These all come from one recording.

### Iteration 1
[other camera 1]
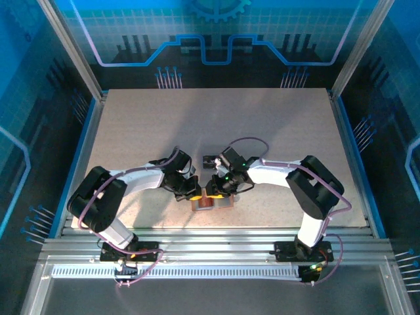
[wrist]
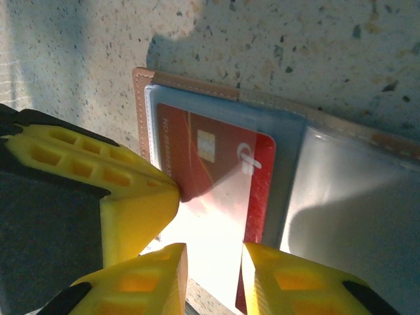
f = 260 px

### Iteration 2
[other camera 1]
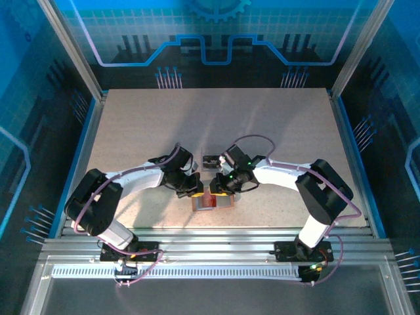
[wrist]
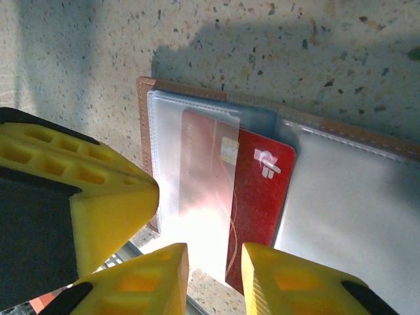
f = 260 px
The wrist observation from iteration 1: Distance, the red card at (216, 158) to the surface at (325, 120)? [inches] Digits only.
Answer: 1.5
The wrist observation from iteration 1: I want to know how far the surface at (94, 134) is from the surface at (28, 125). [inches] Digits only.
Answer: 1.0
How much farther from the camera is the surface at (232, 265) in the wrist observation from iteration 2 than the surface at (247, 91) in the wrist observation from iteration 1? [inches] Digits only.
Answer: 1.6
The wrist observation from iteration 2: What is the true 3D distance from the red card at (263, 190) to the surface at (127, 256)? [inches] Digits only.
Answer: 7.9
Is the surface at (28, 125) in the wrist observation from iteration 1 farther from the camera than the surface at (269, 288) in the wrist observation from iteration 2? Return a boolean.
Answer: True
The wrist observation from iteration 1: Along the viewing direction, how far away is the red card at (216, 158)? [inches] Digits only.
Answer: 3.7
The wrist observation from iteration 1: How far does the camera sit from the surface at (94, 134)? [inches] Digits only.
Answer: 4.5
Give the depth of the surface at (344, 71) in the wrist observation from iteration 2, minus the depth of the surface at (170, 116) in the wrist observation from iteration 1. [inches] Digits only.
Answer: -1.0
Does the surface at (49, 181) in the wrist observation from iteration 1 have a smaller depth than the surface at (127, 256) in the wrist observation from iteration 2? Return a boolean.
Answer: True
